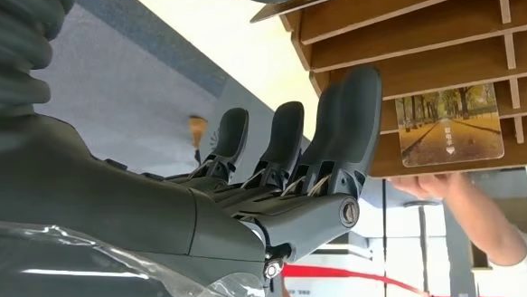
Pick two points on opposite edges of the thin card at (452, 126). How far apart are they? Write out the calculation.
Physical span ~ 5.3 cm
Endpoints: (399, 134), (499, 119)
Span in the image = sqrt((499 - 399)**2 + (134 - 119)**2) = 101 px
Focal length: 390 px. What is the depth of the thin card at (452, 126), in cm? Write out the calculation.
Distance = focal length * physical span / span in the image = 390 * 5.3 / 101 = 20.5 cm
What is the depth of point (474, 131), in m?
0.209
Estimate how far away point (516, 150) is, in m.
0.218
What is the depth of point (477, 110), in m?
0.209
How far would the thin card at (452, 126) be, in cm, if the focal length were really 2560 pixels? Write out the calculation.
Distance = focal length * physical span / span in the image = 2560 * 5.3 / 101 = 134.3 cm
